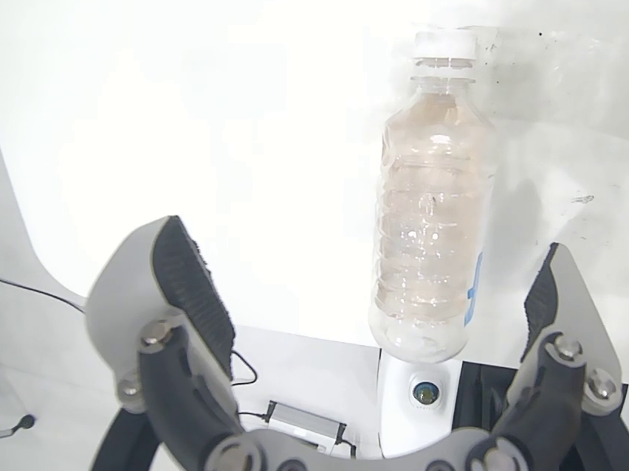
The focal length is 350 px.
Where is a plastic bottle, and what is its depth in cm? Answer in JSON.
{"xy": [432, 220], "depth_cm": 18.1}
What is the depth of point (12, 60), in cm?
22.6
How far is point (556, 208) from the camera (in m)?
0.226
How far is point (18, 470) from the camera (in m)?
1.676
